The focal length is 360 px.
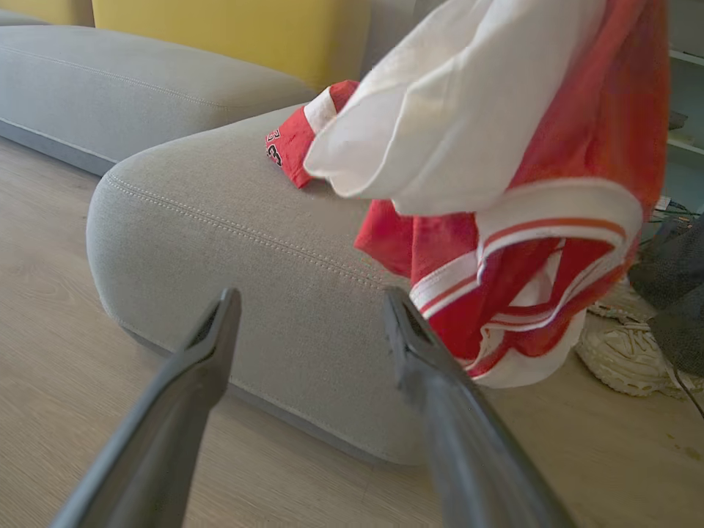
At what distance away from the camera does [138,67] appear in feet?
2.611

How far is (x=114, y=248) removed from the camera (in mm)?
421

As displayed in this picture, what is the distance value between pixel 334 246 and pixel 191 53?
983 mm

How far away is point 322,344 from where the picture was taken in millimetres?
386

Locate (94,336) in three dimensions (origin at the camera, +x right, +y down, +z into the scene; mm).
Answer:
(-457, 129, 596)

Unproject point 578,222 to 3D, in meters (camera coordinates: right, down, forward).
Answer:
(0.093, -0.017, 0.152)

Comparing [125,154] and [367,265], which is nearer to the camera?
[367,265]

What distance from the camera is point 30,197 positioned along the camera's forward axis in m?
0.847

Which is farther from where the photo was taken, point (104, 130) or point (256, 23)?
point (256, 23)

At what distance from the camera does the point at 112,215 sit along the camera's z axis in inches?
16.00

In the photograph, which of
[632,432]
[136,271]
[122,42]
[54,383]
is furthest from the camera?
[122,42]

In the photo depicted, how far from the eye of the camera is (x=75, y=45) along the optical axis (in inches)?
34.16

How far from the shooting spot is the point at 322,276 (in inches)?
14.45

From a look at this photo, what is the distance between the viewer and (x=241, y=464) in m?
0.499

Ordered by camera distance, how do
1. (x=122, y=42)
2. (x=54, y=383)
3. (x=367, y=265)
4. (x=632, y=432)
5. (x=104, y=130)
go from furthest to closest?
1. (x=122, y=42)
2. (x=104, y=130)
3. (x=632, y=432)
4. (x=54, y=383)
5. (x=367, y=265)

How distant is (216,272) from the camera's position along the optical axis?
0.390m

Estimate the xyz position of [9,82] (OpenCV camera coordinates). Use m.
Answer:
(-0.934, -0.495, 0.849)

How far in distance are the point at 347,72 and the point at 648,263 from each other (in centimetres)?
99.6

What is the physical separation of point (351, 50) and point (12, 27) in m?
1.055

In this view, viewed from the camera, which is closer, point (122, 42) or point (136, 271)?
point (136, 271)

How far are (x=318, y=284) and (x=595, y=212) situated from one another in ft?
0.848

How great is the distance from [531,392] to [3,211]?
4.141ft

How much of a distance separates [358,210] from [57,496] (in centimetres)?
51.4
